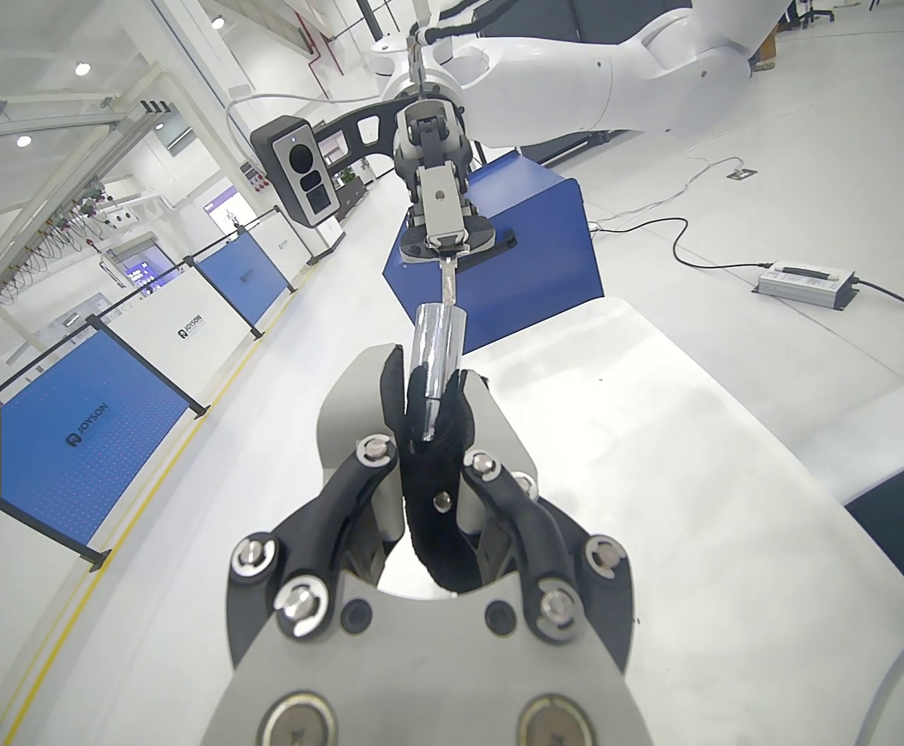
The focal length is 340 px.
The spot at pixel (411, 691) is 328 mm above the table.
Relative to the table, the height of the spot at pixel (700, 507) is 0 mm.
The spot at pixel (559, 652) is 316 mm above the table.
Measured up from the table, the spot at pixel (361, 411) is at 337 mm.
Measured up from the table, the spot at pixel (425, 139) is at 386 mm.
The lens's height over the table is 386 mm.
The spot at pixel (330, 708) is 333 mm above the table.
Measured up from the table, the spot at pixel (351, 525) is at 332 mm.
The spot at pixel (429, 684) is 326 mm above the table.
